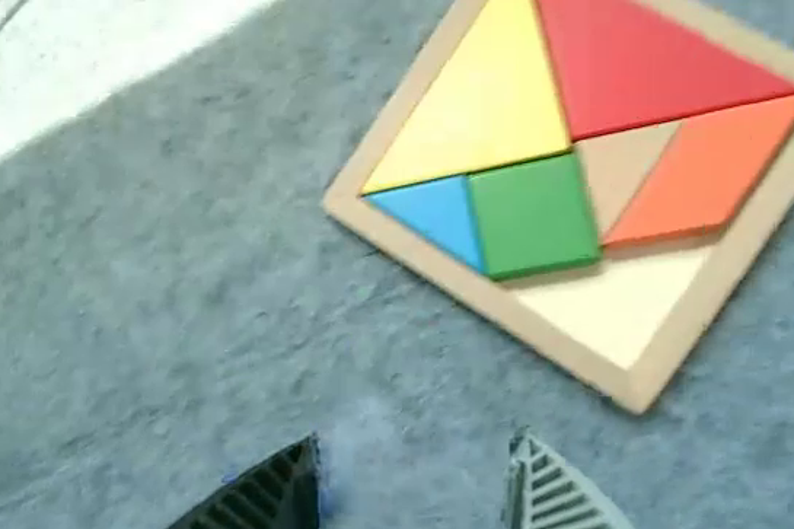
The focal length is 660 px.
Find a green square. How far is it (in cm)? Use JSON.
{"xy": [531, 217], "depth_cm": 20.5}
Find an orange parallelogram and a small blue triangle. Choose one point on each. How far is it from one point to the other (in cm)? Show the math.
Orange parallelogram: at (705, 166), depth ≈ 19.7 cm
Small blue triangle: at (436, 212), depth ≈ 21.2 cm
Offset in the image plane ≈ 7.9 cm
Depth offset = 21.2 - 19.7 = 1.5 cm
Straight-line distance = sqrt(offset in the image plane^2 + depth offset^2) = sqrt(7.9^2 + 1.5^2) = 8.0 cm
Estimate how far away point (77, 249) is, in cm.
24.9
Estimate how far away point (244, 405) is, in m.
0.233
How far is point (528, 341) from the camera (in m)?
0.206
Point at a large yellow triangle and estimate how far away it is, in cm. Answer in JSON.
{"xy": [494, 110], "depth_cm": 21.0}
